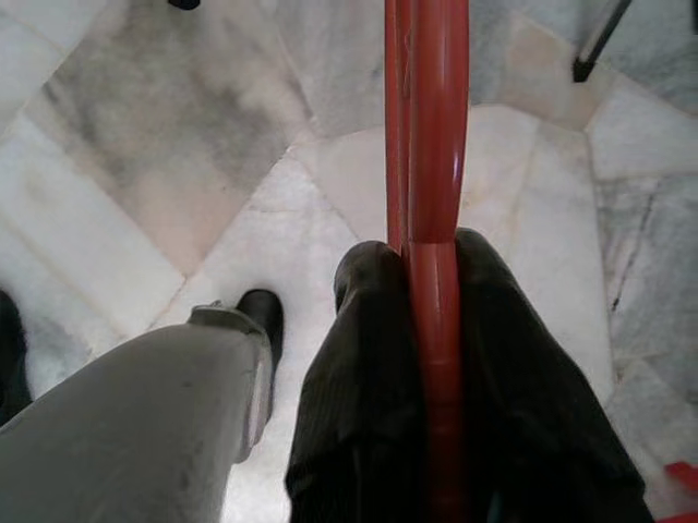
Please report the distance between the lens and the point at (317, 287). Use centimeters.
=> 63.5 centimetres.
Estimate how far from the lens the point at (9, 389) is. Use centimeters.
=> 56.7 centimetres.
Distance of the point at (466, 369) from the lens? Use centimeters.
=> 6.5 centimetres.
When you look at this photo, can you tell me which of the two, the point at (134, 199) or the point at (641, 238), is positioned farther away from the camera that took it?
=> The point at (641, 238).
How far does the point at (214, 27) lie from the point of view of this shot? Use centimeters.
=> 61.9 centimetres.
